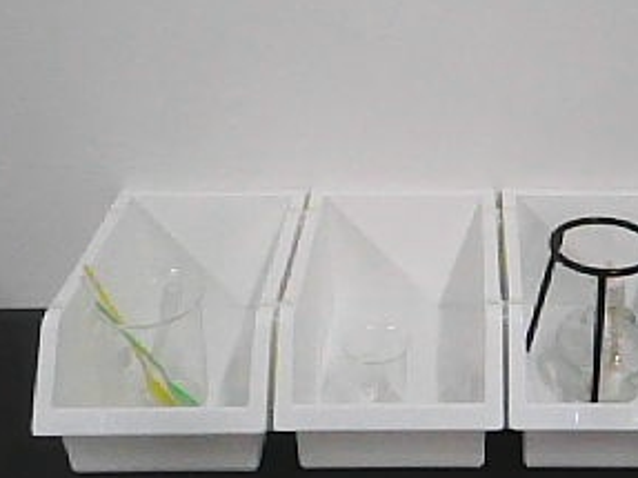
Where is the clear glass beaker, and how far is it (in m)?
(163, 301), 0.924 m
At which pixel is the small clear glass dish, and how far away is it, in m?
(374, 354), 0.878 m
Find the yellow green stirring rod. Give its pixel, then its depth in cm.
(158, 381), 83.4 cm
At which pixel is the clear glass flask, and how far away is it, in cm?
(605, 350), 83.9 cm
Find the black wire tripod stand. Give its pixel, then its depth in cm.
(556, 261), 92.0 cm
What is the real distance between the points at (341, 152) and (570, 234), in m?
0.20
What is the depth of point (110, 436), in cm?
73.9
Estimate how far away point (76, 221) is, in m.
0.93
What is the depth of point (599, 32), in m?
0.86
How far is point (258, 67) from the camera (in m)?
0.87
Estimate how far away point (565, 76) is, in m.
0.88
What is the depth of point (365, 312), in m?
0.94
